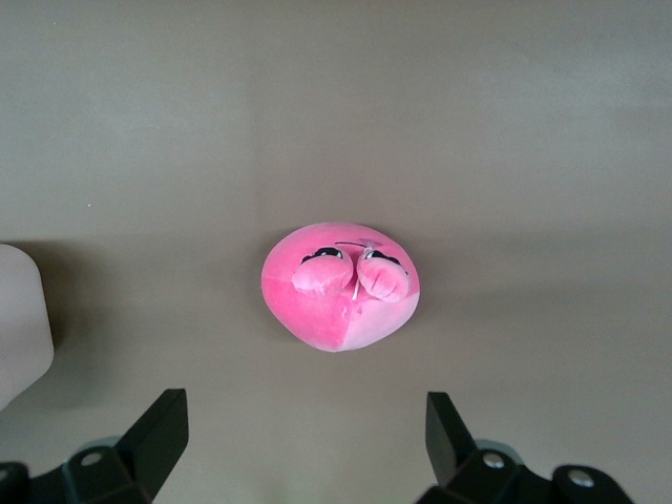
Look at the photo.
From where the fingers are now, what move reaches the toy at [342, 285]? Give all three directions. Reply in plain English.
Answer: Seen from the gripper's frame, the fingertips reach the toy at [342, 285] by moving 0.7in right, 0.3in up and 8.2in forward.
